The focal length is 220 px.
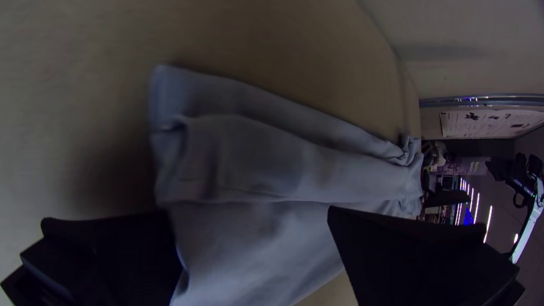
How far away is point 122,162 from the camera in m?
0.085

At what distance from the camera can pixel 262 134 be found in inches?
4.93

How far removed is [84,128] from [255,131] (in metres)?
0.093

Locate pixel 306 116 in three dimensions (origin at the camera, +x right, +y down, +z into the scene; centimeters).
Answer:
(2.9, -3.0, 17.5)

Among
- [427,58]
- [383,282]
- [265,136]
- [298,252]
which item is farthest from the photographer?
[427,58]

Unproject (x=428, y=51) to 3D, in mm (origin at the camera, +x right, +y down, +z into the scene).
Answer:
(437, -283, 429)

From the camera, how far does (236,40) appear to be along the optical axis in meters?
0.130

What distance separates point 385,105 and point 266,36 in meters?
0.317

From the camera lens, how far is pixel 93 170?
0.245 feet

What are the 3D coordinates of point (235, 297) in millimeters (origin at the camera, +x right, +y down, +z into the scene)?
(-25, 101, 123)

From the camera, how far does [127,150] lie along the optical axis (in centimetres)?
8.7

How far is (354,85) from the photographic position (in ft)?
0.882

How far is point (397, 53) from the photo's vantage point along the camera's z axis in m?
0.478

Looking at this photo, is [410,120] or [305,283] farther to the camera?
[410,120]

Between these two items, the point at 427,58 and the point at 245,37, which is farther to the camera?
the point at 427,58

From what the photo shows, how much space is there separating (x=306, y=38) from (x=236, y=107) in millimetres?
122

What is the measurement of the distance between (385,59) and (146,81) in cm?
48.7

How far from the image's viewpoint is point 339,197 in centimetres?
18.5

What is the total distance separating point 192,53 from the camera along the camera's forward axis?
0.360 feet

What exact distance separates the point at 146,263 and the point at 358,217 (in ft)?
0.261

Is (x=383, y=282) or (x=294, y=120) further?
(x=294, y=120)

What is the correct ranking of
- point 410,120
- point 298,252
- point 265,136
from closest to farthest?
point 265,136
point 298,252
point 410,120

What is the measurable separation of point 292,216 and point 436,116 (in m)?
1.329
